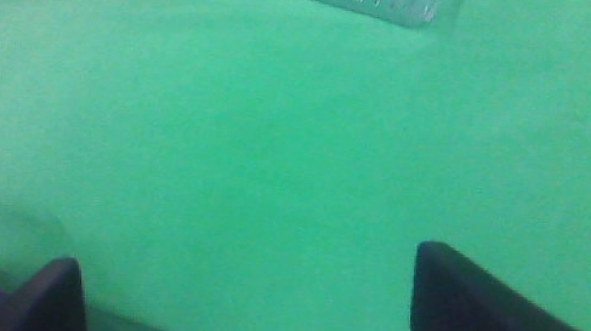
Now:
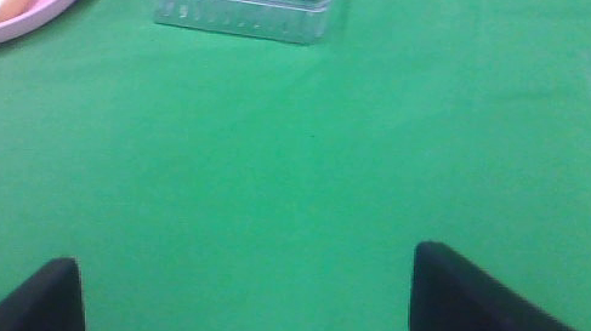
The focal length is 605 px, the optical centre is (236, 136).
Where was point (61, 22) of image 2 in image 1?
out of view
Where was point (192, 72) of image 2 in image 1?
[287, 38]
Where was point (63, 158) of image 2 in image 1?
[148, 108]
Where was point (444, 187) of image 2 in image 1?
[536, 202]
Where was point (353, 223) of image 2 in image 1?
[432, 224]
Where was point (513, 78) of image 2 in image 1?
out of view
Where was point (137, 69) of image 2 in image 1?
[232, 28]
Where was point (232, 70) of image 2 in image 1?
[329, 43]
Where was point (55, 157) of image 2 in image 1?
[140, 105]
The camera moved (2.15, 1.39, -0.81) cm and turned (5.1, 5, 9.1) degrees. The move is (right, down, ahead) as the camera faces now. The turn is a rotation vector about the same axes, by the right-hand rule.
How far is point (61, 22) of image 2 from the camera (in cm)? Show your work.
Match in image 1: out of view, so can't triangulate
Depth by eye: about 43.7 cm
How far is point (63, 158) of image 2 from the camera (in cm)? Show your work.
Match in image 1: (148, 108)
Lens distortion: small
Corrected for the turn = (148, 108) rotated by (-5.1, -5, -9.1) degrees = (94, 180)
Disparity in x = 94 - 63 = 31 px
Pixels from centre = 94 - 236 = -142 px
Depth = (focal length * move right - pixels from centre * move ahead) / disparity = (605 * 2.15 - (-142) * (-0.81)) / 31 = (1300.75 - 115.02) / 31 = 1185.73 / 31 = 38.2 cm
